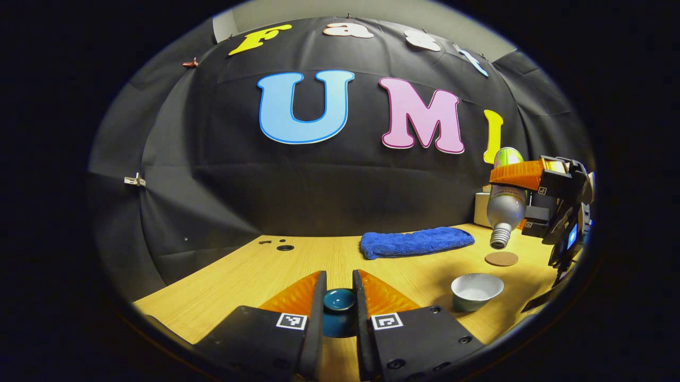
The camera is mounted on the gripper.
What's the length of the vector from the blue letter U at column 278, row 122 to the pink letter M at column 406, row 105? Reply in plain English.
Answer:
Measured in 3D, the distance from the blue letter U at column 278, row 122 to the pink letter M at column 406, row 105 is 44.0 cm.
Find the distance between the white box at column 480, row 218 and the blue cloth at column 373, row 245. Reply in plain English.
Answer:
Straight-line distance, the white box at column 480, row 218 to the blue cloth at column 373, row 245: 57.7 cm.
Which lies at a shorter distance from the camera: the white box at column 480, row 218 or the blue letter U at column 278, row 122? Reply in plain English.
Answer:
Between the blue letter U at column 278, row 122 and the white box at column 480, row 218, the nearer to the camera turns out to be the blue letter U.
